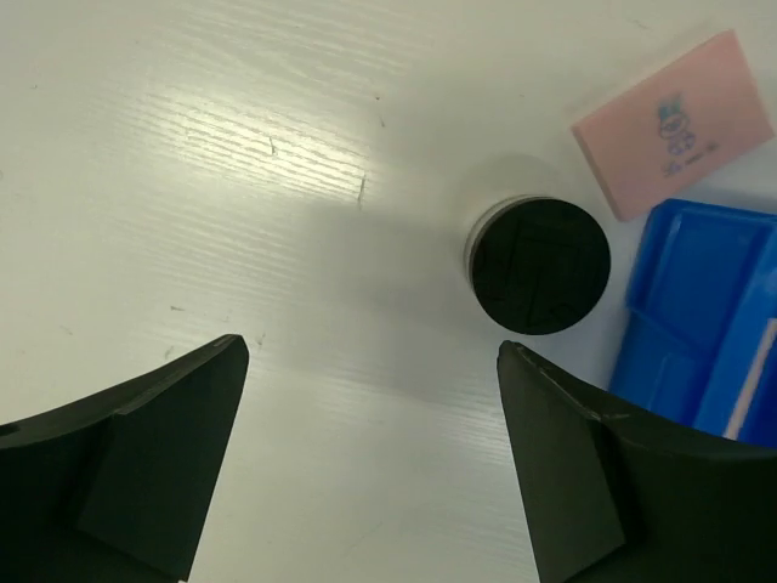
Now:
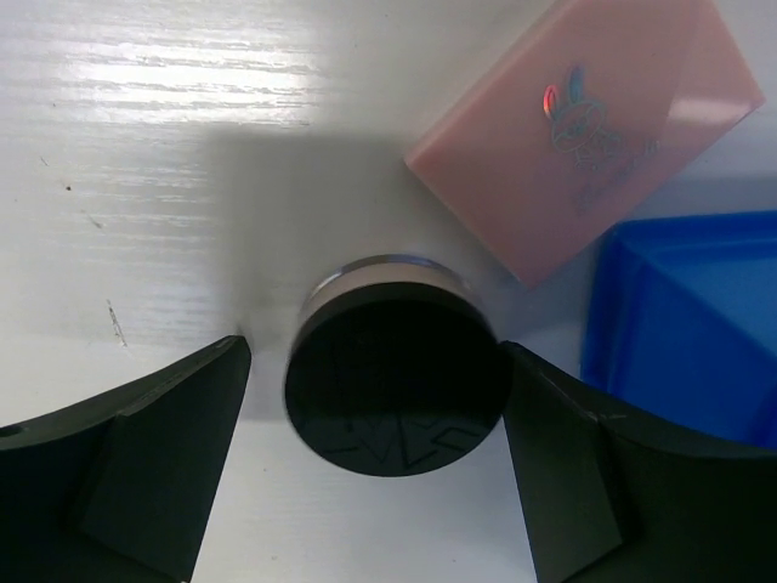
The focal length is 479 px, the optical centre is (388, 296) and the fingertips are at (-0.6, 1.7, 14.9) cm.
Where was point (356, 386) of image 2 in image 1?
[519, 251]
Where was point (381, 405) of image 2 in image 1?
[529, 270]
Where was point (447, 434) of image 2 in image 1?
[560, 308]
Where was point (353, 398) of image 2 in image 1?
[514, 260]
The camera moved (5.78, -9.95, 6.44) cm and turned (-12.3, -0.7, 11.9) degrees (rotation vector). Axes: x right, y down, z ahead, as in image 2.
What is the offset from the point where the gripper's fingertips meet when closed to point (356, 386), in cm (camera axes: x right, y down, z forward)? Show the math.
Same point in image 1: (519, 251)
Lens distortion: small
With the camera's turn undone = (519, 251) rotated by (12.3, 0.7, -11.9) degrees = (508, 115)
Disparity in y = 115 − 386 = -271 px
Pixels from centre = 115 − 296 = -181 px
Depth = (focal length × move down − pixels from centre × move ahead) / disparity = (479 × (-9.95) − (-181) × 6.44) / (-271) = (-4766.05 − (-1165.64)) / (-271) = -3600.41 / (-271) = 13.3 cm
Right of the camera = (x − centre x) × depth / focal length = (356 − 388) × 13.3 / 479 = -0.9 cm
Down from the camera = (y − centre y) × depth / focal length = (386 − 296) × 13.3 / 479 = 2.5 cm
Offset = (right, down, depth) − fingertips = (-0.9, 2.5, 13.3) − (-0.6, 1.7, 14.9) = (-0.3, 0.8, -1.6) cm
Between the fingers? yes
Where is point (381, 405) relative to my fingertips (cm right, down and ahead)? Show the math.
Same point in image 1: (529, 270)
Lens distortion: small
With the camera's turn undone = (529, 270) rotated by (12.3, 0.7, -11.9) degrees = (522, 133)
Disparity in y = 133 − 405 = -272 px
Pixels from centre = 133 − 296 = -163 px
Depth = (focal length × move down − pixels from centre × move ahead) / disparity = (479 × (-9.95) − (-163) × 6.44) / (-272) = (-4766.05 − (-1049.72)) / (-272) = -3716.33 / (-272) = 13.7 cm
Right of the camera = (x − centre x) × depth / focal length = (381 − 388) × 13.7 / 479 = -0.2 cm
Down from the camera = (y − centre y) × depth / focal length = (405 − 296) × 13.7 / 479 = 3.1 cm
Offset = (right, down, depth) − fingertips = (-0.2, 3.1, 13.7) − (-0.6, 1.7, 14.9) = (0.4, 1.4, -1.2) cm
Between the fingers? yes
